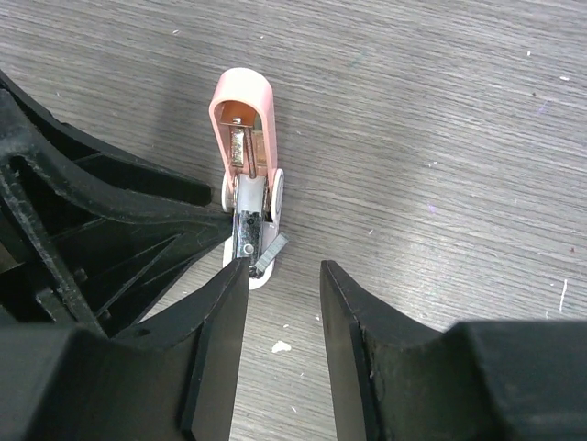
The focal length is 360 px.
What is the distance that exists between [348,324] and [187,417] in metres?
0.04

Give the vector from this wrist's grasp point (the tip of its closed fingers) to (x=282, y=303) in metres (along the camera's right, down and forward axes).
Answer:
(-0.001, 0.026, 0.053)

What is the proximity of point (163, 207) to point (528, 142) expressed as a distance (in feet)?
0.59

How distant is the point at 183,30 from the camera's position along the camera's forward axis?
19.6 centimetres

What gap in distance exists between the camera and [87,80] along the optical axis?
203mm

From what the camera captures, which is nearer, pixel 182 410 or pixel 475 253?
pixel 182 410

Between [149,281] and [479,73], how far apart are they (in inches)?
7.53

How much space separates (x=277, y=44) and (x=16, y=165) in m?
0.15

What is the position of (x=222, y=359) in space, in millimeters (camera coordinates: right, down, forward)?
(-17, 35, 94)

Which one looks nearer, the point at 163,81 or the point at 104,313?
the point at 104,313

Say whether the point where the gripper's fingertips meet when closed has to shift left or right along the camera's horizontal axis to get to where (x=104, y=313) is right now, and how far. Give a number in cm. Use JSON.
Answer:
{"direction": "left", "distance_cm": 7.1}

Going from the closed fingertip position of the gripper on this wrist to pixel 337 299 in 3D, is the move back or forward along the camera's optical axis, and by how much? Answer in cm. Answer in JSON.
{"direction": "back", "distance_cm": 5.1}

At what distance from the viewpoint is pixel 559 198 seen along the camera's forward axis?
0.18 metres

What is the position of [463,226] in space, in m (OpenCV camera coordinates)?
(0.093, 0.001, 0.190)

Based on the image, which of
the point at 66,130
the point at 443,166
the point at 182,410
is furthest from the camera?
the point at 443,166

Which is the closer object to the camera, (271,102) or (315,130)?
(271,102)

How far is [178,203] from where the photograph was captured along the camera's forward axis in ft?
0.49

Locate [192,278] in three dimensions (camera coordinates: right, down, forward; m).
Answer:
(-0.055, 0.031, 0.206)

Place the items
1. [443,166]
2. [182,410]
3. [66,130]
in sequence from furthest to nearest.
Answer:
1. [443,166]
2. [66,130]
3. [182,410]

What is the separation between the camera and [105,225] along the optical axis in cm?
12.3

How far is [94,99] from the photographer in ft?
0.67

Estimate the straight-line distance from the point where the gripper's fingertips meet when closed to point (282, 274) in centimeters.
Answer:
5.3

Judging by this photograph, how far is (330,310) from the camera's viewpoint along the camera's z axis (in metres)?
0.11

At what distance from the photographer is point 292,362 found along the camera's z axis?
0.20 m

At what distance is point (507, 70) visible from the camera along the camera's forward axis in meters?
0.18

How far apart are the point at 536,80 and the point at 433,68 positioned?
5.1 cm

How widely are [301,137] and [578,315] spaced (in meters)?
0.17
